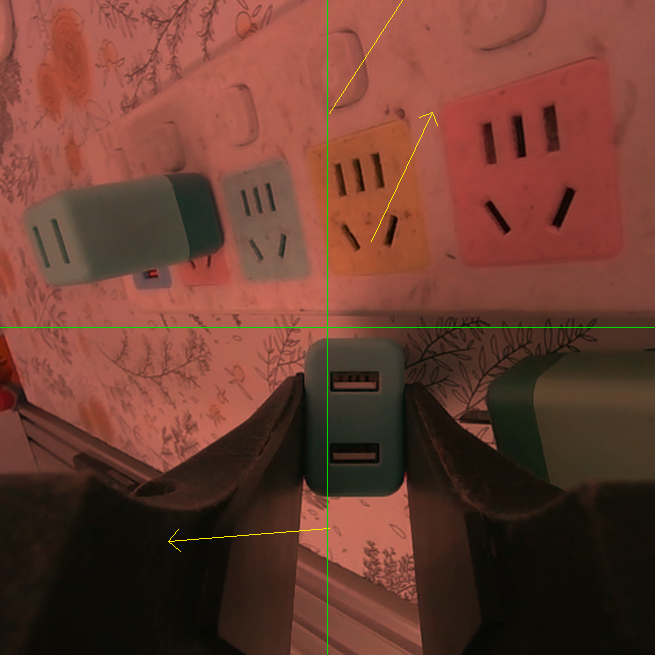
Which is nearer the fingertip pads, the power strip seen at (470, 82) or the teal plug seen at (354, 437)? The teal plug.
